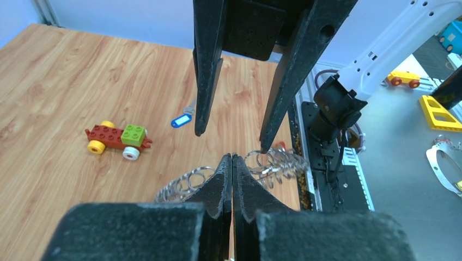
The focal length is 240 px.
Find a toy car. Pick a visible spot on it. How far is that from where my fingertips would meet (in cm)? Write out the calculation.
Where the fingertips would meet: pixel (233, 160), depth ≈ 14.9 cm
Toy car: pixel (127, 140), depth ≈ 41.2 cm
Forward = object depth - fingertip depth = 41.2 - 14.9 = 26.3 cm
Right of the fingertips ≈ -18.7 cm
Down from the fingertips ≈ -0.5 cm
Distance = sqrt(forward^2 + right^2 + down^2) = sqrt(26.3^2 + (-18.7)^2 + (-0.5)^2) = 32.3 cm
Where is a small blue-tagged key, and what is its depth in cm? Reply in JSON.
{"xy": [185, 118], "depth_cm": 51.7}
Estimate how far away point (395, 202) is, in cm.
47.5
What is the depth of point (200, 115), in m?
0.147
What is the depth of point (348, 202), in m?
0.454
